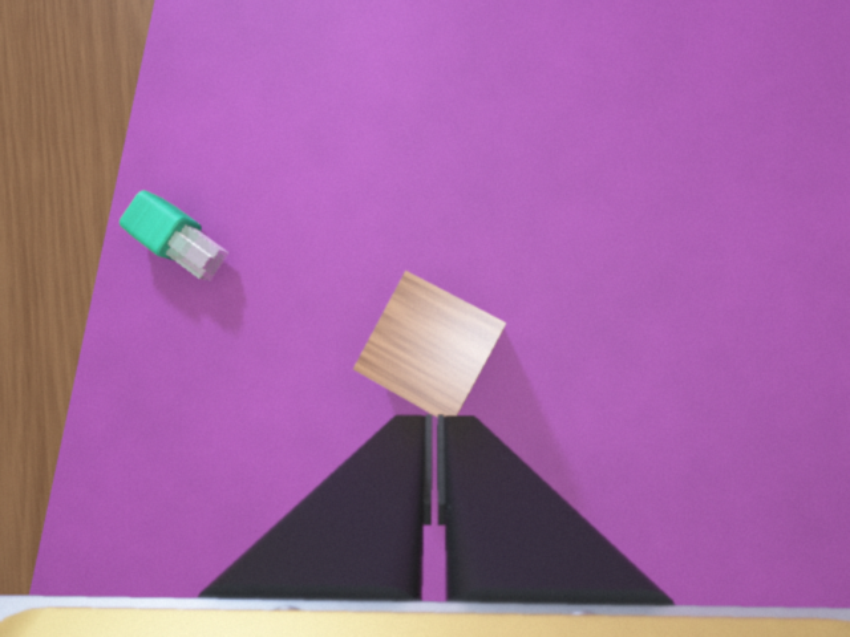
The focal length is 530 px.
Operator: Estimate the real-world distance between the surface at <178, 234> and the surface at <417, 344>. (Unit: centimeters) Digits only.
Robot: 9
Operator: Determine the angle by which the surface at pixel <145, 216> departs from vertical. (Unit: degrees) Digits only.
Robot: 89
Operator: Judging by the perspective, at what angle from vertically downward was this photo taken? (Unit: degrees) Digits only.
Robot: 8
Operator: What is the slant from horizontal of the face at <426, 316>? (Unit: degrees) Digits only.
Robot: 0
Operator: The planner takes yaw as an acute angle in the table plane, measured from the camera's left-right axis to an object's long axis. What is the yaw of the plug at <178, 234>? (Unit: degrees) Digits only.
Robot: 35
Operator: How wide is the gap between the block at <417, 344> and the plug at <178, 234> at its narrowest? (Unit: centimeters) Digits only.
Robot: 6
